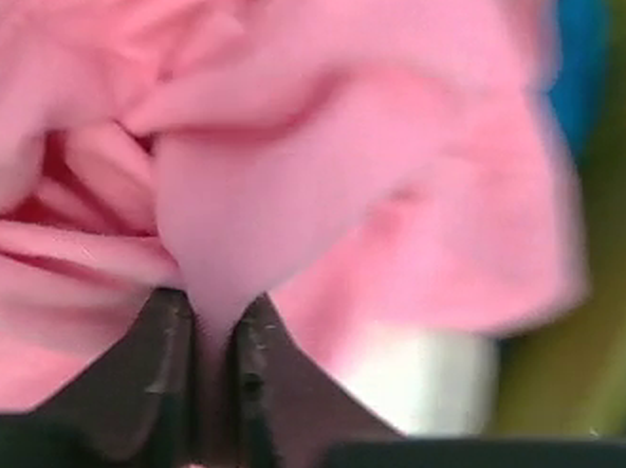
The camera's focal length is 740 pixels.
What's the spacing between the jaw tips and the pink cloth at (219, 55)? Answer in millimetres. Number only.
49
